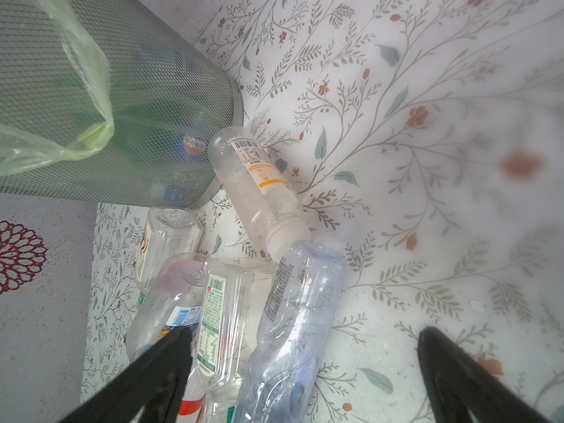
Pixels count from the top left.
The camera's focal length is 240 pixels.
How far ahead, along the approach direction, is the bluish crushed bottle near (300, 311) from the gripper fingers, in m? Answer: 0.06
